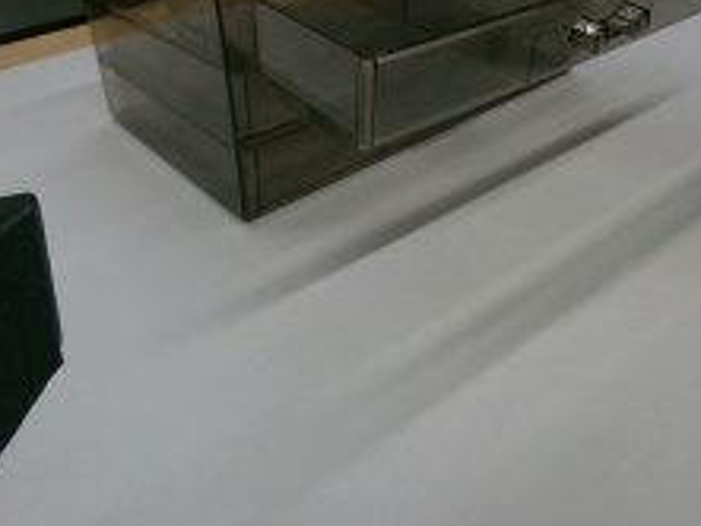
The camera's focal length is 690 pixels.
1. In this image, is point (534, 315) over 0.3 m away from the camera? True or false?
false
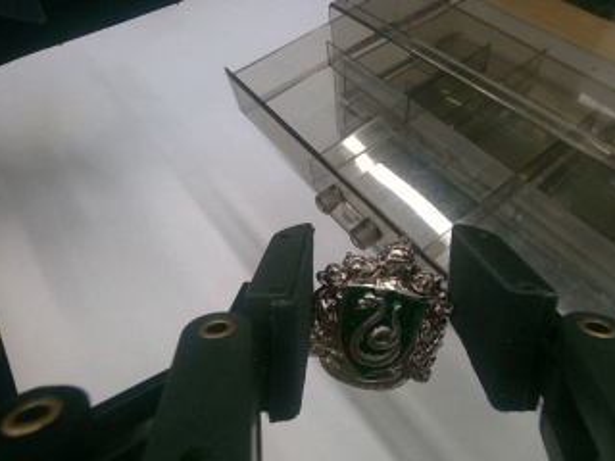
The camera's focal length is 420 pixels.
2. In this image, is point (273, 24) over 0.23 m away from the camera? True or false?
true
